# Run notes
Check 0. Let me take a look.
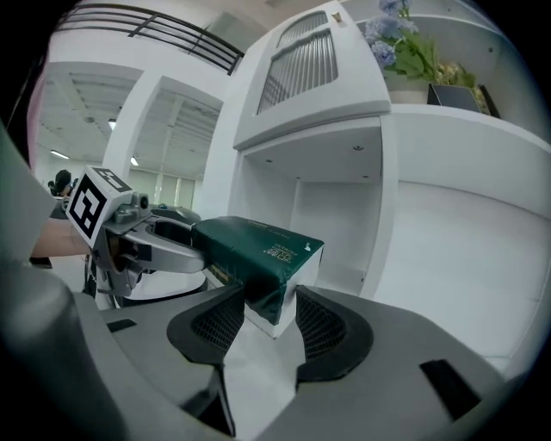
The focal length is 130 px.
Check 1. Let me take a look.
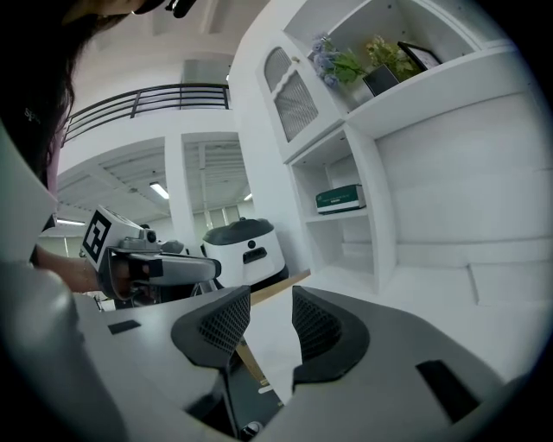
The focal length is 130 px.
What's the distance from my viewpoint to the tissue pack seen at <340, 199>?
40.7 cm
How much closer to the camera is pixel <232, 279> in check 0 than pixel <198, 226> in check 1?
525.0 cm
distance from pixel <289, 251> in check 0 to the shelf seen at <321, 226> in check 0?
32.0 cm
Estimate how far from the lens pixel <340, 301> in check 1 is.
7.7 cm
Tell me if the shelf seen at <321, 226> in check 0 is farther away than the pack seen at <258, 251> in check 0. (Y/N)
Y
